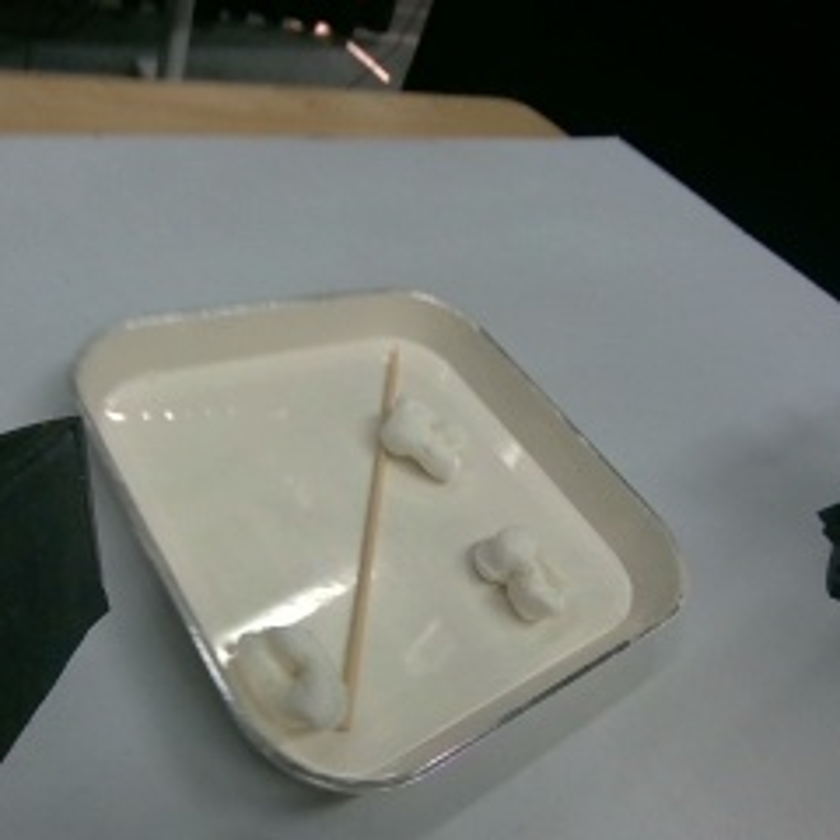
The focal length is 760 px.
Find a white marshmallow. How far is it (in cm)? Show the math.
Position in the image: (421, 439)
Edge pixels: (391, 418), (460, 460)
Size in the image = √((460 − 391)² + (460 − 418)²) = 81 px
Real size ≈ 2.6 cm
Distance from the camera = focal length × real size ÷ size in the image = 760 × 2.6 ÷ 81 = 24.4 cm
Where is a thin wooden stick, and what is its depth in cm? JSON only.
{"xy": [393, 365], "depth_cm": 27.8}
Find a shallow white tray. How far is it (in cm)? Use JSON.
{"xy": [229, 393], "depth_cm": 24.1}
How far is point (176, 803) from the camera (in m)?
0.155
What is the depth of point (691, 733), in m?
0.210
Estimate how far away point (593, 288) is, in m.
0.382
